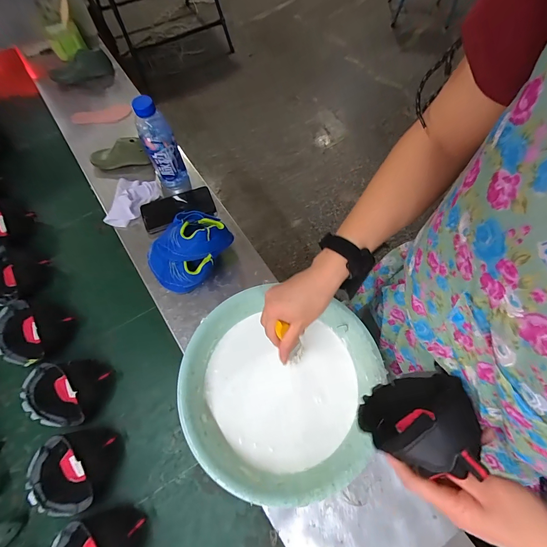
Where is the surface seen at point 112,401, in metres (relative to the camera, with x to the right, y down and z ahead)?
(-0.305, 0.241, 0.585)

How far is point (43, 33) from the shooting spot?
2.813 feet

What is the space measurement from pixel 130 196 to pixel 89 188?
12.3cm

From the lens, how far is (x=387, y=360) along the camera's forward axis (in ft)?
1.67

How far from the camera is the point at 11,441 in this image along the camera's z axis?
21.66 inches

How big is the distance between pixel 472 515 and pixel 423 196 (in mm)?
311

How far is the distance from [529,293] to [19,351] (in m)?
0.77

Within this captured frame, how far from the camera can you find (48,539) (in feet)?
1.60

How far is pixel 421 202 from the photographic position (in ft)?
1.19

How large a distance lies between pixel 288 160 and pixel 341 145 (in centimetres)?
33.2

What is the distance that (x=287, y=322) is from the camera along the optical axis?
403mm

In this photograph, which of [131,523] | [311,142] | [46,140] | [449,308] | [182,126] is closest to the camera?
[449,308]

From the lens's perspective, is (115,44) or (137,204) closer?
(137,204)

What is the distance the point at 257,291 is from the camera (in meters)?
0.53

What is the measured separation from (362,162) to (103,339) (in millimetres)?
1609

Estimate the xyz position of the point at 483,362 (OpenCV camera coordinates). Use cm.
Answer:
(16.4, 7.0, 24.3)

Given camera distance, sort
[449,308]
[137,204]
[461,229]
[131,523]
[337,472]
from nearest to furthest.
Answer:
1. [461,229]
2. [449,308]
3. [337,472]
4. [131,523]
5. [137,204]

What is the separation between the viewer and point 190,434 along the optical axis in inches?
17.37

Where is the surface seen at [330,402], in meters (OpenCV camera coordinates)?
(0.095, 0.215, 0.516)

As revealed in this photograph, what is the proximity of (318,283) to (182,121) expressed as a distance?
1.56m

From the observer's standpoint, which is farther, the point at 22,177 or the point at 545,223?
the point at 22,177

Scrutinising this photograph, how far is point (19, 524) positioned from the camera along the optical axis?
0.49 meters
